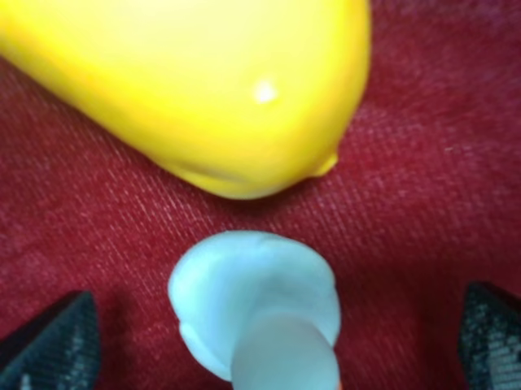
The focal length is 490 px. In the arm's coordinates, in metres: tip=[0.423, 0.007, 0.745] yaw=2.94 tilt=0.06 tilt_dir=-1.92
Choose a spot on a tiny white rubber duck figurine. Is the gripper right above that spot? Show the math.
Tiny white rubber duck figurine: pixel (252, 294)
Where the gripper would land: (278, 322)
Gap right in the image ~ -0.007 m
Gap up in the image ~ 0.003 m
Image right, in the arm's axes = (cos(yaw), sin(yaw)) = (cos(2.94), sin(2.94)) = (-0.980, 0.200)
Image up, in the arm's axes = (-sin(yaw), cos(yaw)) = (-0.200, -0.980)
Move = gap right * image right + gap up * image up = -0.007 * (-0.980, 0.200) + 0.003 * (-0.200, -0.980) = (0.006, -0.004) m
Target = tip + move = (0.423, 0.007) + (0.006, -0.004) = (0.429, 0.003) m
Distance to move = sqrt(0.006**2 + (-0.004)**2) = 0.007 m
Lined up (within 0.02 m)? 0.007 < 0.02, so yes
